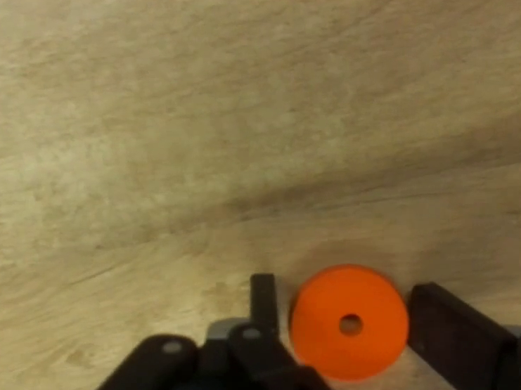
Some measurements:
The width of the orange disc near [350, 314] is 3 cm.
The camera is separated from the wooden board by 17 cm.
